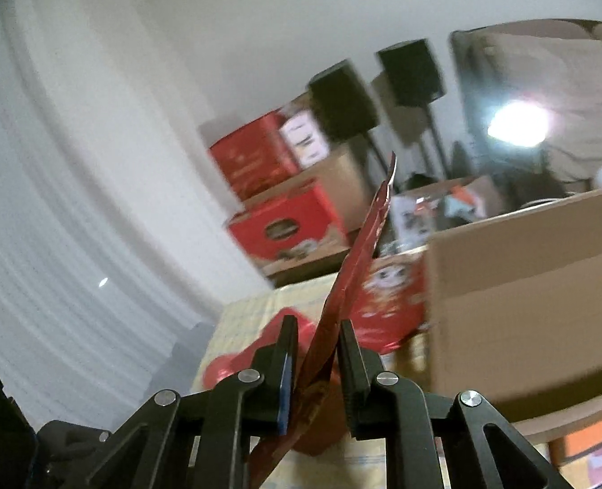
Does the surface at (168, 336) or the surface at (178, 60) sit farther from the camera? Use a full sentence.
Answer:
Given the surface at (168, 336) and the surface at (178, 60), the farther one from the lens is the surface at (178, 60).
How far off is the surface at (521, 125) from whoever took this picture? Answer in a sentence.
Answer:
The distance between the camera and the surface at (521, 125) comes out to 42.6 cm.
How far does the surface at (250, 300) lie from the point of view of this shot? Use a full sentence.
Answer:
From the viewpoint of this photo, the surface at (250, 300) is 62.6 cm away.
